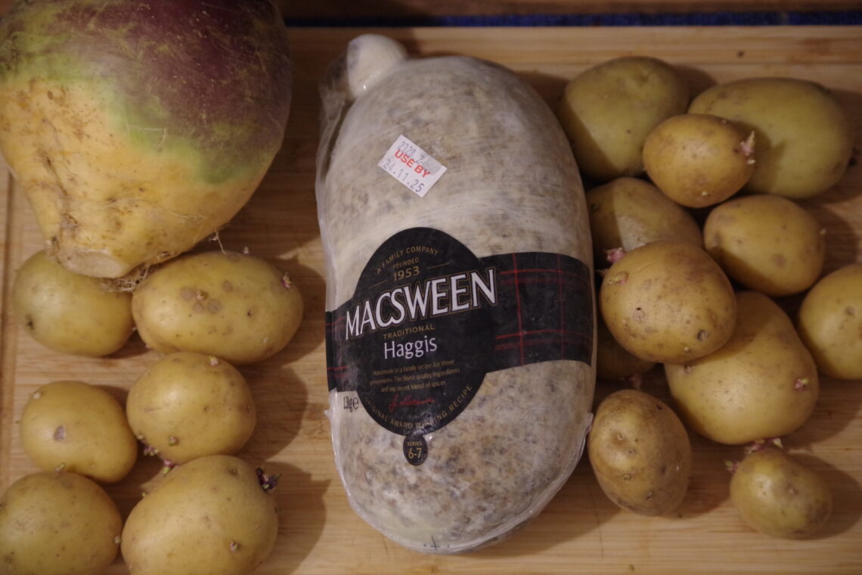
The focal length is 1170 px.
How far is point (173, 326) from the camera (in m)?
0.517
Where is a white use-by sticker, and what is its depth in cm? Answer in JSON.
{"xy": [411, 166], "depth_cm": 49.8}
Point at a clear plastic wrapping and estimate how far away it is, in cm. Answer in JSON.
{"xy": [450, 294], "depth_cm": 48.2}
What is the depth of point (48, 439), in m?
0.508
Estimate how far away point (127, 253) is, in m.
0.509
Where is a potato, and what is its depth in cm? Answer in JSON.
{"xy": [218, 306], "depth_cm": 52.1}
